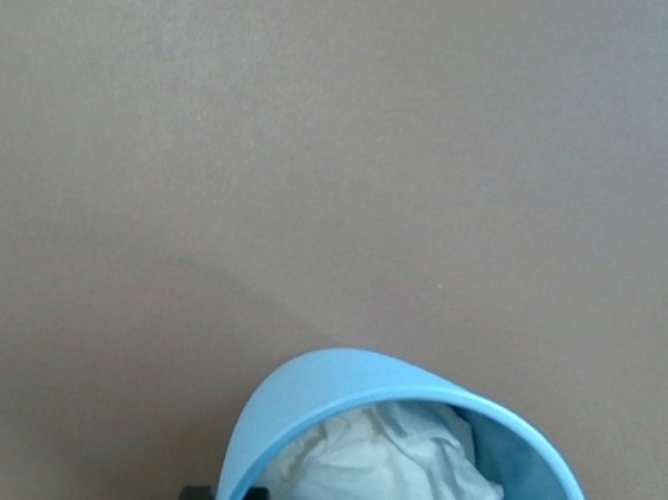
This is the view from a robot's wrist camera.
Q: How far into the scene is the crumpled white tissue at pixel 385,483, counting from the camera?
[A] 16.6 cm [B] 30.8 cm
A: A
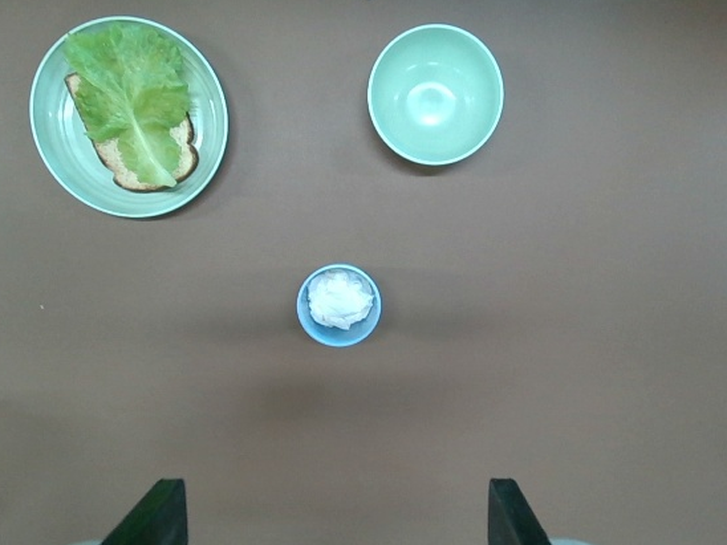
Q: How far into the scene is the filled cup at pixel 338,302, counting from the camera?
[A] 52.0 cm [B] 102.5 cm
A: A
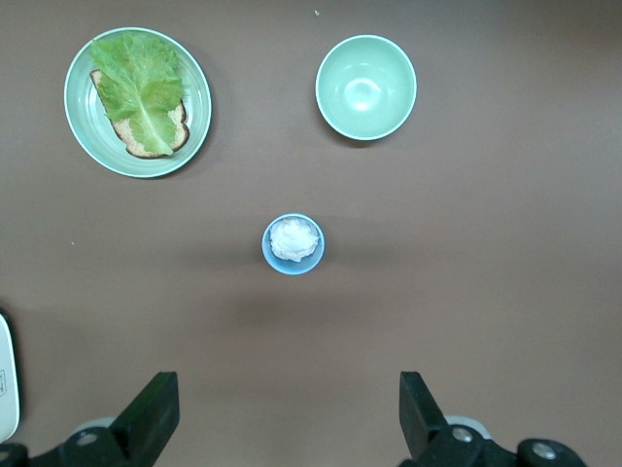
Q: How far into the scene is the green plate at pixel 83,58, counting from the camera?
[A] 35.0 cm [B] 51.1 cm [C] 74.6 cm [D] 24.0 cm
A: B
